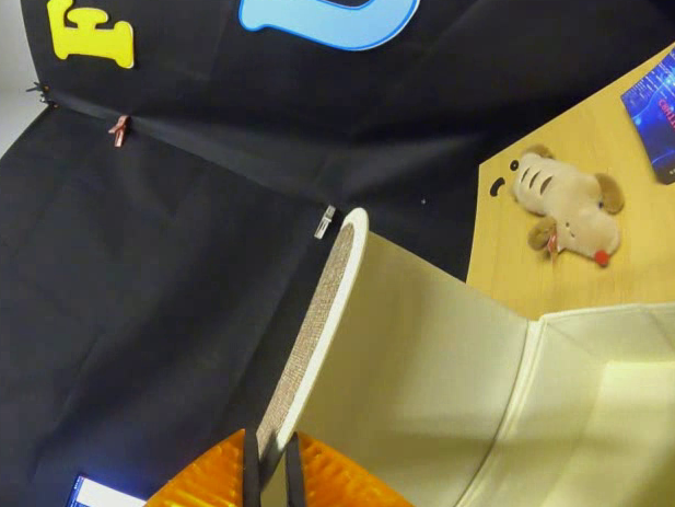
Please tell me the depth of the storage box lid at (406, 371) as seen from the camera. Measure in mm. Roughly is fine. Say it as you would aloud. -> one hundred seventy-five millimetres
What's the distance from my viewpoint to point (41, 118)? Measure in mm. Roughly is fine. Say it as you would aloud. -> eight hundred sixty-six millimetres
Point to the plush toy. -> (570, 207)
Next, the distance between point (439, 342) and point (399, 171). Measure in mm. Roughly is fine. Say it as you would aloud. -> eight hundred two millimetres
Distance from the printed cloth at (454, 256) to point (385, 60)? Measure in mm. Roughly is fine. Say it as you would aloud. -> can't see any printed cloth
